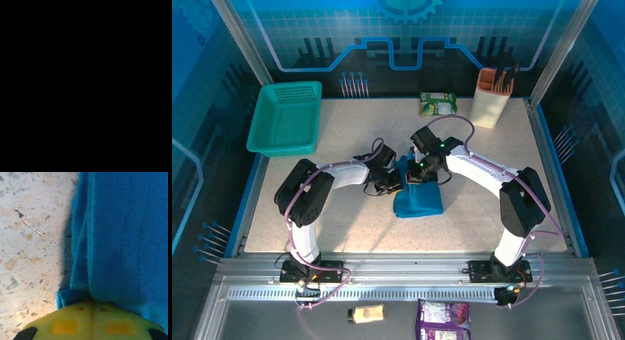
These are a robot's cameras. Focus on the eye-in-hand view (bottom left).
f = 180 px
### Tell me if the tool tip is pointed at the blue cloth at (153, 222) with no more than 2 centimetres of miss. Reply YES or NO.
NO

